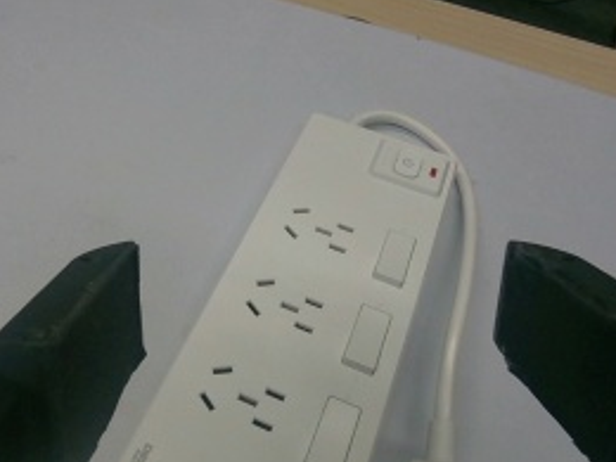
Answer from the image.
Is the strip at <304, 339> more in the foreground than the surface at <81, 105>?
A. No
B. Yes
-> B
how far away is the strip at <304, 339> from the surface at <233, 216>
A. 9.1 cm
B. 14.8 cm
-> A
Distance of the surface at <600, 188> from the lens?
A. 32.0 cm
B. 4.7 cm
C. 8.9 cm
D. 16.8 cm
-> A
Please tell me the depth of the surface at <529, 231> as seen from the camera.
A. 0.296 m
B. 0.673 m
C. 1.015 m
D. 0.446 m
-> A
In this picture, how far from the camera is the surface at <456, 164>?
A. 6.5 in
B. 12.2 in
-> B
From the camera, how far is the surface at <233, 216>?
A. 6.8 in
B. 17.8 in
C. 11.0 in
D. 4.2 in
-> C
